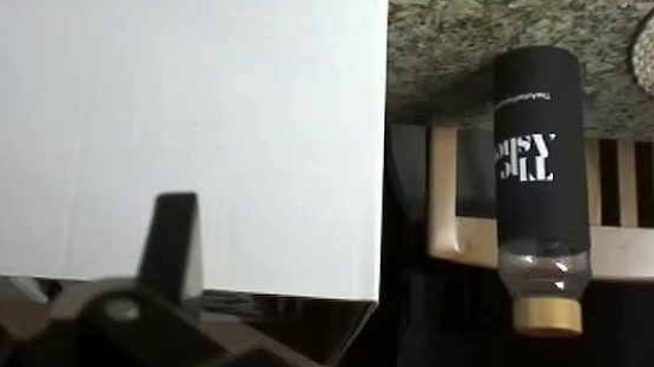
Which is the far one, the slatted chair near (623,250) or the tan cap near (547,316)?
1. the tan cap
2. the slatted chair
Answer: 2. the slatted chair
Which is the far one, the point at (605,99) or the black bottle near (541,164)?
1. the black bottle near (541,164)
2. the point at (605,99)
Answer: 2. the point at (605,99)
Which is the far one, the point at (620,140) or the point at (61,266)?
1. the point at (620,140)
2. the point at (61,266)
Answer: 1. the point at (620,140)
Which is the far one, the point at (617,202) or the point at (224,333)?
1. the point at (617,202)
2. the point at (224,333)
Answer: 1. the point at (617,202)
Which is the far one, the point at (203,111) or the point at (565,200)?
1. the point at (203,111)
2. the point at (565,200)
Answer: 2. the point at (565,200)
